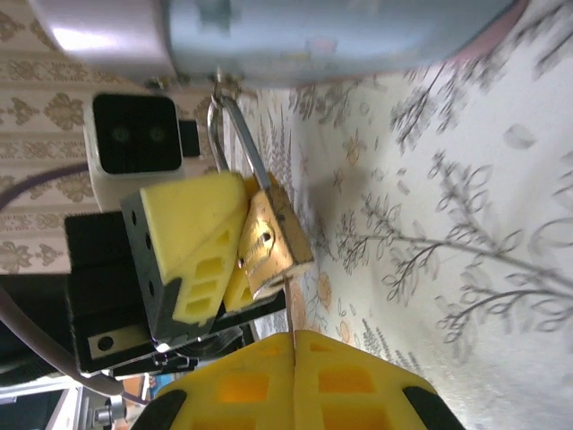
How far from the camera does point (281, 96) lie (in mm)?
222

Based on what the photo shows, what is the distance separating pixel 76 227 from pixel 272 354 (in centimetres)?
11.9

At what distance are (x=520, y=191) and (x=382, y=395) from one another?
4.4 cm

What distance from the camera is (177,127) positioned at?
18.7 centimetres

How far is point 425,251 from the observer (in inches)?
3.51

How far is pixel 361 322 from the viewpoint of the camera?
128mm

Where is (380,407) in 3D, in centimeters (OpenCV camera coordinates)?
(1.5, 3.3, 5.9)

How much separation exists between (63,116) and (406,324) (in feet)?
2.48

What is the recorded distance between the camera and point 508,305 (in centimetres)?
6.6

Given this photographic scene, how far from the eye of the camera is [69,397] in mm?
924

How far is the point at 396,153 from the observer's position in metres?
0.10

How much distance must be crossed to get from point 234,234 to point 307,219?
7.8cm

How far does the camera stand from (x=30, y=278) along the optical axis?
20.3 cm

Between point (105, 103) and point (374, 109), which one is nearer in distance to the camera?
point (374, 109)

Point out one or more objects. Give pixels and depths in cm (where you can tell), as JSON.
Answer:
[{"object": "key", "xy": [288, 310]}, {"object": "padlock", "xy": [273, 240], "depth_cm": 10.0}]

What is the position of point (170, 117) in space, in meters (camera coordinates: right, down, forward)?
(-0.063, -0.051, 0.185)

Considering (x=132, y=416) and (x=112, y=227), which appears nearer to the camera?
(x=112, y=227)

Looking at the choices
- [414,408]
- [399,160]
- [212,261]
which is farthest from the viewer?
[212,261]
